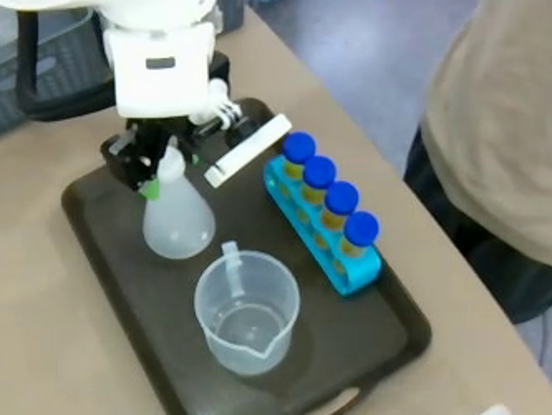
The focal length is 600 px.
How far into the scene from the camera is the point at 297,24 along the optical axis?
2.193m

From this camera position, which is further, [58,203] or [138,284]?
[58,203]

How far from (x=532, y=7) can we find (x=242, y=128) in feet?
1.119

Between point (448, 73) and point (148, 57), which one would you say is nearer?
point (148, 57)

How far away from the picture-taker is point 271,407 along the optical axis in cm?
60.0

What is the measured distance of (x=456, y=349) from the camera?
0.637 metres

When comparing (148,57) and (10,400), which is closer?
(148,57)

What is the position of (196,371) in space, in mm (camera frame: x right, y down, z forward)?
(-83, 172, 618)

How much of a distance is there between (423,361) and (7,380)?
465 mm

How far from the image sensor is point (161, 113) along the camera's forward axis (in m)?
0.419

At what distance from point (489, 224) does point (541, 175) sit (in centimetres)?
13.0

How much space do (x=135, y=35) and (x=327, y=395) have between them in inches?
15.88

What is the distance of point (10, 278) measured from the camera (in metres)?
0.674

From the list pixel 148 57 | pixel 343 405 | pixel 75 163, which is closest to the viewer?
pixel 148 57

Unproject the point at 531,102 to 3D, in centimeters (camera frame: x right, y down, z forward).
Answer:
(28.0, -11.9, 61.7)

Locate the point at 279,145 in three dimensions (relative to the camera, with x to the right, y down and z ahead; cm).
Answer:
(0.5, -7.9, 76.2)

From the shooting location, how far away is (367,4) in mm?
2266

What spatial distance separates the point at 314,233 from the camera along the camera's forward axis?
0.669m

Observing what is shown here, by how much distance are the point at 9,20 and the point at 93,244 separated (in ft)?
1.382

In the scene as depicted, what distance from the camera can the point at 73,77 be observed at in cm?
78.4

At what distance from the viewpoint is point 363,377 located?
0.615 metres

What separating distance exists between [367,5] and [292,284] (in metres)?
1.951

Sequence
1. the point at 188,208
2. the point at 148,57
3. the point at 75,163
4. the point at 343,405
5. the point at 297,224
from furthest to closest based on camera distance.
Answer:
the point at 75,163 > the point at 297,224 > the point at 188,208 > the point at 343,405 > the point at 148,57
